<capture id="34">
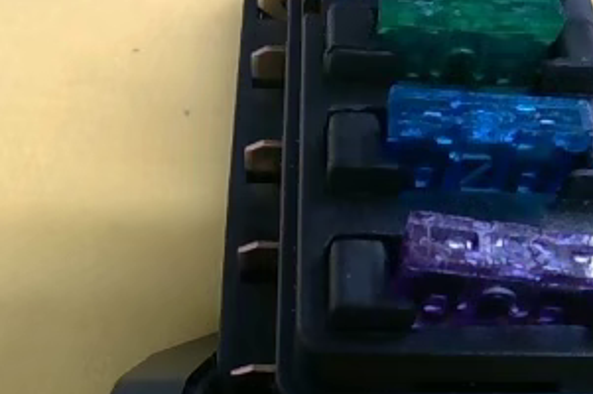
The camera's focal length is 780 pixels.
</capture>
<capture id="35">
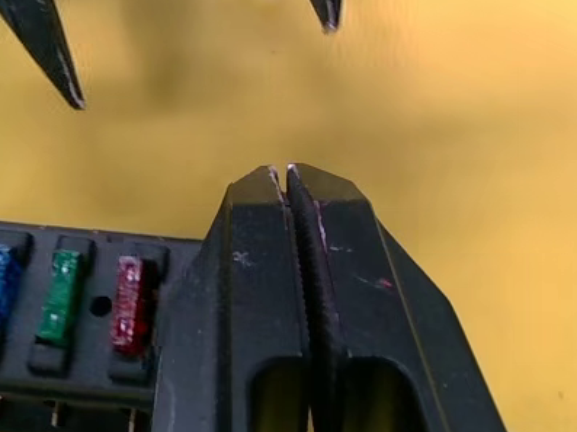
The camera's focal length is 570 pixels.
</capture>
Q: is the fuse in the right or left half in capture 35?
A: Left.
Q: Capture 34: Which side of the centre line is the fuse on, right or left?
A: Right.
